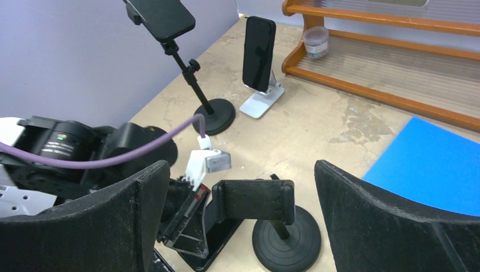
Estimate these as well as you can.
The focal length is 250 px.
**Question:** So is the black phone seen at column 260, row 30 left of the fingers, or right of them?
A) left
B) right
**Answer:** B

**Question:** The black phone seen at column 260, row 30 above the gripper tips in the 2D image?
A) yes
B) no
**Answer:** A

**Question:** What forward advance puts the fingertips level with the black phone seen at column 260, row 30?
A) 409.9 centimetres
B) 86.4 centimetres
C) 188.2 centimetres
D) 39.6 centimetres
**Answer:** D

